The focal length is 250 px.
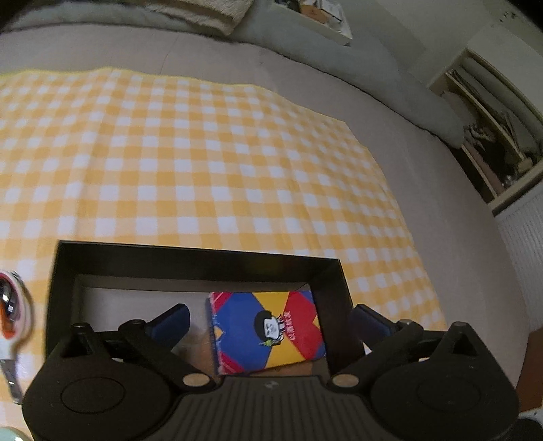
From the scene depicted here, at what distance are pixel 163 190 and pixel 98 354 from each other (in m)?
0.181

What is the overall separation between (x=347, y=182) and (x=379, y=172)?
12.6cm

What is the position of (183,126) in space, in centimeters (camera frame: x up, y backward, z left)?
(14.1, -26.8, 10.5)

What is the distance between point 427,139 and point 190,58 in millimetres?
919

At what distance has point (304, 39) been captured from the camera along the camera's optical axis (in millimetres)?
561

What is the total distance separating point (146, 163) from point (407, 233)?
37.6 centimetres

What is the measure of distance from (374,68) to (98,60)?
838mm

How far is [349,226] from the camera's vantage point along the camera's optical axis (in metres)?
0.299

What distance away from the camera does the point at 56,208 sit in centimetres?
16.1

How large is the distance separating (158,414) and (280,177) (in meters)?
0.272

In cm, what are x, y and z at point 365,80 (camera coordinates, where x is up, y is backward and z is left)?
(56.8, -70.3, -33.0)

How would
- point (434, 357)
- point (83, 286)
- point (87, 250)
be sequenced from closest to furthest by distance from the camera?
point (434, 357) < point (87, 250) < point (83, 286)

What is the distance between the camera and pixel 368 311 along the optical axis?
0.367 feet

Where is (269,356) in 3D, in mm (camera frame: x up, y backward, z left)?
(-74, -156, 1)

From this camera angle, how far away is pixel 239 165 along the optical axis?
27.1 cm

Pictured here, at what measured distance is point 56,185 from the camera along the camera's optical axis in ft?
0.550

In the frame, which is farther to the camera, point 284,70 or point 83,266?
point 284,70

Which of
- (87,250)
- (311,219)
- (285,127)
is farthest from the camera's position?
(285,127)

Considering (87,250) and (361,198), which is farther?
(361,198)

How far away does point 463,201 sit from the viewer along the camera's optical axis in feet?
2.147

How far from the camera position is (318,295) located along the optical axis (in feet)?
0.625

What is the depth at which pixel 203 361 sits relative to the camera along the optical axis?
0.158 m

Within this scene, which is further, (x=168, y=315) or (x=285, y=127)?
(x=285, y=127)
